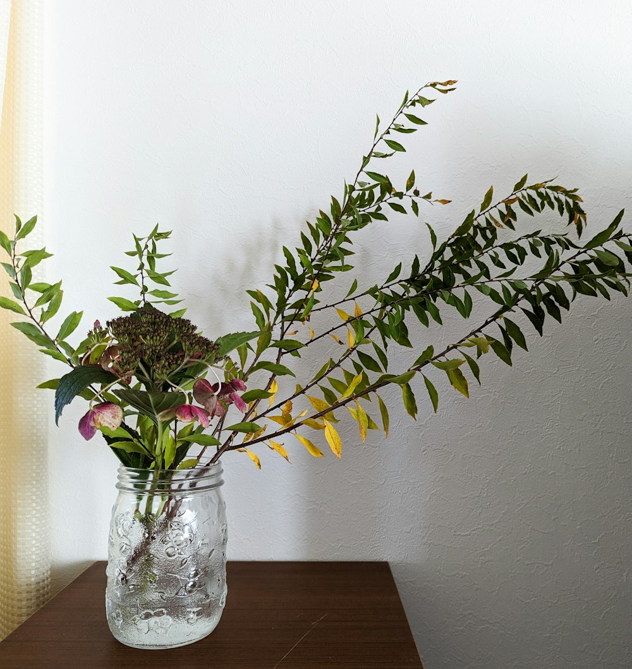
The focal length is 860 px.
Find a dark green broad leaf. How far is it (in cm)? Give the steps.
Pixel: (151, 401)
Opposite edges: (114, 394), (183, 403)
Span in pixels = sqrt((183 - 114)**2 + (403 - 394)**2) = 70 px
Real span ~ 4.3 cm
Distance from the camera = focal length * real span / span in pixels = 860 * 4.3 / 70 = 52.8 cm
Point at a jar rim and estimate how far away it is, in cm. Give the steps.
Pixel: (170, 480)
Opposite edges: (116, 482), (220, 478)
Span in pixels = sqrt((220 - 116)**2 + (482 - 478)**2) = 104 px
Real span ~ 7.1 cm
Distance from the camera = focal length * real span / span in pixels = 860 * 7.1 / 104 = 58.7 cm
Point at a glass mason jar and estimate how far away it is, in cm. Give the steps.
Pixel: (165, 557)
Opposite edges: (157, 648), (175, 472)
Span in pixels = sqrt((175 - 157)**2 + (648 - 472)**2) = 177 px
Real span ~ 12.1 cm
Distance from the camera = focal length * real span / span in pixels = 860 * 12.1 / 177 = 58.8 cm
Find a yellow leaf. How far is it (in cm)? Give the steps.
Pixel: (360, 419)
Opposite edges: (356, 400), (364, 442)
Span in pixels = sqrt((364 - 356)**2 + (442 - 400)**2) = 43 px
Real span ~ 3.0 cm
Distance from the camera = focal length * real span / span in pixels = 860 * 3.0 / 43 = 60.0 cm
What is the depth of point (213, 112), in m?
0.762
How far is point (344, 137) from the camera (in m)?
0.759
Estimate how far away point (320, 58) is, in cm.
75.9
